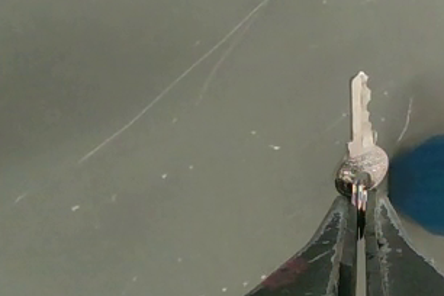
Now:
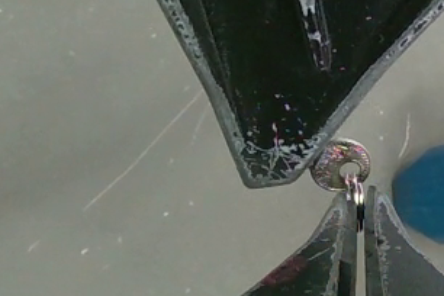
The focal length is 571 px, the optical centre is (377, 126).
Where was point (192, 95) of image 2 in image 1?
[203, 50]
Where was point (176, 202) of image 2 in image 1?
[175, 164]
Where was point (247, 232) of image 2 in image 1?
[244, 204]
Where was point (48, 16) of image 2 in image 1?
out of view
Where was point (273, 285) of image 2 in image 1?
on the gripper
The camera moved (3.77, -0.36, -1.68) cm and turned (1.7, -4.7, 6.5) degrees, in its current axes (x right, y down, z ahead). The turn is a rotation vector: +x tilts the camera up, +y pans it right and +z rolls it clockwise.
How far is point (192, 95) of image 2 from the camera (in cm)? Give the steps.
Same point in image 1: (203, 50)
Lens distortion: small
Without the rotation = (203, 50) rotated by (-1.7, 4.7, -6.5) degrees = (247, 86)
Shift in x = 247 - 192 = 55 px
Pixels from centre = 247 - 377 = -130 px
Depth = (focal length · move right - pixels from centre · move ahead) / shift = (571 · 3.77 - (-130) · (-1.68)) / 55 = (2152.67 - 218.4) / 55 = 1934.27 / 55 = 35.2 cm
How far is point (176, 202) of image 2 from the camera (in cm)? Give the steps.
Same point in image 1: (175, 164)
Lens distortion: small
Without the rotation = (175, 164) rotated by (-1.7, 4.7, -6.5) degrees = (232, 199)
Shift in x = 232 - 176 = 56 px
Pixels from centre = 232 - 377 = -145 px
Depth = (focal length · move right - pixels from centre · move ahead) / shift = (571 · 3.77 - (-145) · (-1.68)) / 56 = (2152.67 - 243.6) / 56 = 1909.07 / 56 = 34.1 cm
